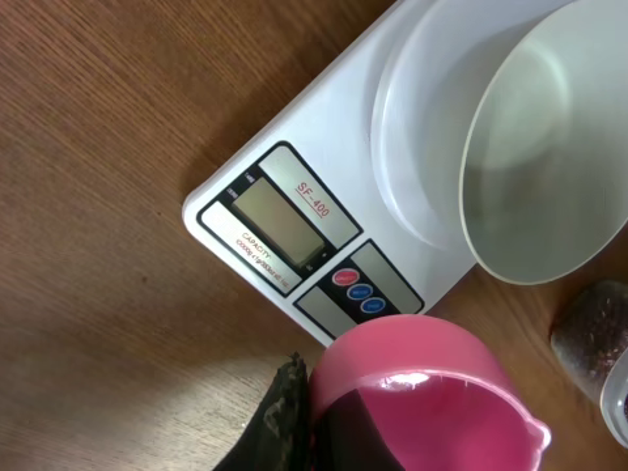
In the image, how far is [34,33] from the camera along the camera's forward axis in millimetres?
163

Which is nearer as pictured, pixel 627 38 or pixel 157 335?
pixel 627 38

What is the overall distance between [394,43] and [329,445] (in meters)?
0.17

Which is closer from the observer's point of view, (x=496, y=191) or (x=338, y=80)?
(x=338, y=80)

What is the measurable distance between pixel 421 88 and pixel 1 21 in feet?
0.55

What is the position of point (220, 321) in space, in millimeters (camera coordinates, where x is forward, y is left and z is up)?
(239, 52, -48)

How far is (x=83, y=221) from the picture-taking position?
0.19 m

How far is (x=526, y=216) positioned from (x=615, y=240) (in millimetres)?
194

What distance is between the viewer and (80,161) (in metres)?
0.18

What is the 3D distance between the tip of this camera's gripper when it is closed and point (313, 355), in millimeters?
183

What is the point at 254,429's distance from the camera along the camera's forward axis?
65 millimetres

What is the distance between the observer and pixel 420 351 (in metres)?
0.08

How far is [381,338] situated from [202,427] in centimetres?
21.5

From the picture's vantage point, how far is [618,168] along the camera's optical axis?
20.7 cm

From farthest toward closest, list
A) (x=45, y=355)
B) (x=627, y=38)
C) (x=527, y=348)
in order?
1. (x=527, y=348)
2. (x=45, y=355)
3. (x=627, y=38)

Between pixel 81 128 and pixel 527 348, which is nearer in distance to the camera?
pixel 81 128

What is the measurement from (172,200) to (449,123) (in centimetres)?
13.0

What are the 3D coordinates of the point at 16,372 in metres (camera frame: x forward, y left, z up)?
(0.206, 0.144, -0.066)

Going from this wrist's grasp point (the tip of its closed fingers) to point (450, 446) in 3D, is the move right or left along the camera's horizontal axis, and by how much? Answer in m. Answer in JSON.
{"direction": "right", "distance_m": 0.028}

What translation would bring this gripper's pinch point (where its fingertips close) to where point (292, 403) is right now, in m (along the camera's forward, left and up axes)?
(-0.022, 0.005, 0.005)

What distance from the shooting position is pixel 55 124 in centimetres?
17.6

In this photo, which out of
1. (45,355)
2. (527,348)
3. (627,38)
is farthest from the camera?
(527,348)

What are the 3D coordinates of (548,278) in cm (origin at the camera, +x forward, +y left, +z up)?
(19.9, -11.2, -2.0)

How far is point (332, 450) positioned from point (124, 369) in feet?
0.66

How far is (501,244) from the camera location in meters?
0.21

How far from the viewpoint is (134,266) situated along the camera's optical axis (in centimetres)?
20.9

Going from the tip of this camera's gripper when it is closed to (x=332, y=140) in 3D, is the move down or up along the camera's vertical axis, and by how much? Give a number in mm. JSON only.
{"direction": "up", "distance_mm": 78}
